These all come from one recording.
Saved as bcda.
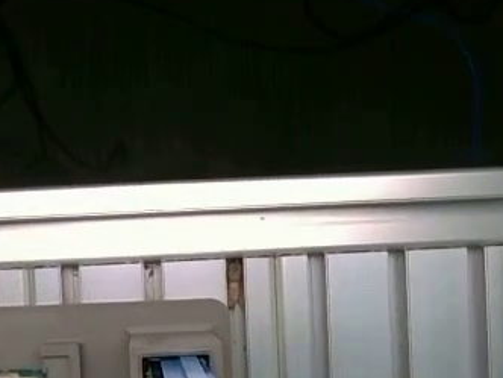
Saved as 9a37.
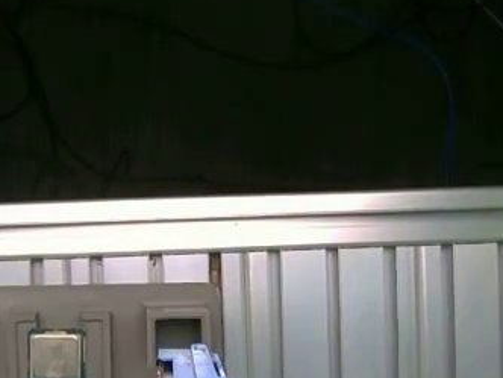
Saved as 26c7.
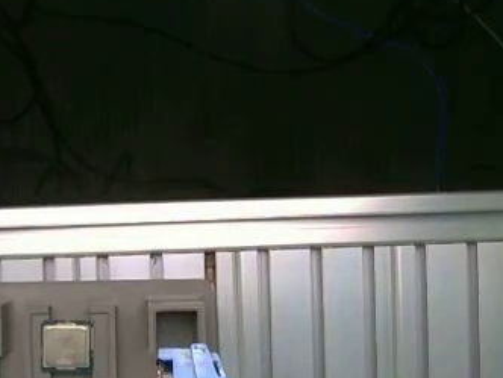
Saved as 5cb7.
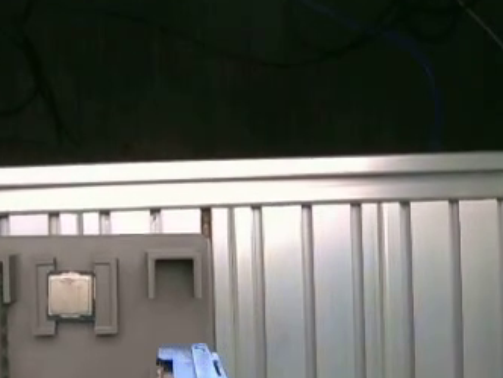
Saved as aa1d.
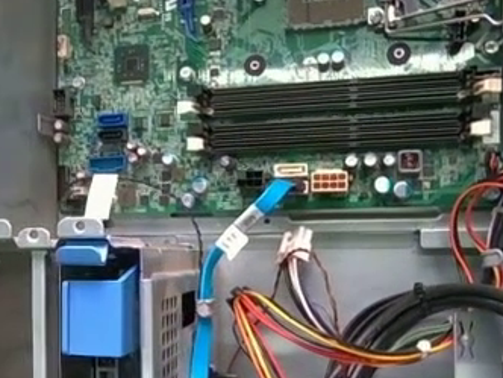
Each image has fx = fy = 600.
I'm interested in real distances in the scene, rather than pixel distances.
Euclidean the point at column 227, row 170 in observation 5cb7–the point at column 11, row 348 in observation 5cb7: 9 inches
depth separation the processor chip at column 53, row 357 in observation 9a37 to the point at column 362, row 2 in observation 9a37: 39 inches
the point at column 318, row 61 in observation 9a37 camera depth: 52 inches
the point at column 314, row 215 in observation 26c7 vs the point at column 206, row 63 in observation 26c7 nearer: The point at column 314, row 215 in observation 26c7
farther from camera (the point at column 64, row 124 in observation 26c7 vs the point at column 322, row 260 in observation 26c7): The point at column 64, row 124 in observation 26c7
